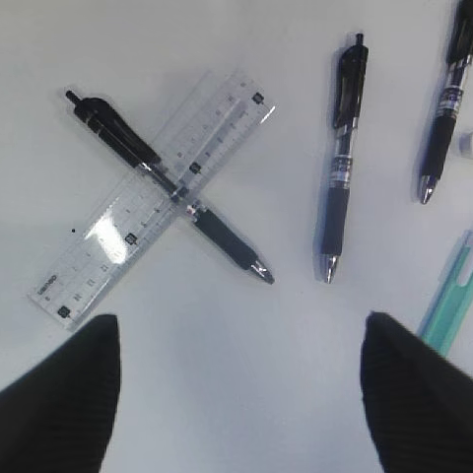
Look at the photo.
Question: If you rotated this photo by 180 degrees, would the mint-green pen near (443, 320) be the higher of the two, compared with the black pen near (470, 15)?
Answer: yes

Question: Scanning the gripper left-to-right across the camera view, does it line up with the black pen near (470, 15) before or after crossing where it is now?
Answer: after

